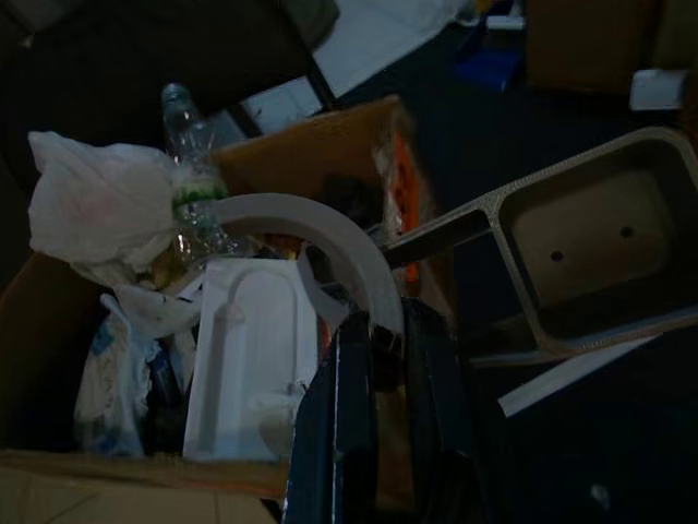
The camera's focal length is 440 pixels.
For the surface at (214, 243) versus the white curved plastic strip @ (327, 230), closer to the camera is the white curved plastic strip @ (327, 230).
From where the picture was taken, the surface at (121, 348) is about 17.7 inches away.
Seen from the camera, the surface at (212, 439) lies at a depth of 13.0 inches.
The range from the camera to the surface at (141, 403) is 15.6 inches.
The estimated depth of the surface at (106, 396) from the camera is 17.3 inches.
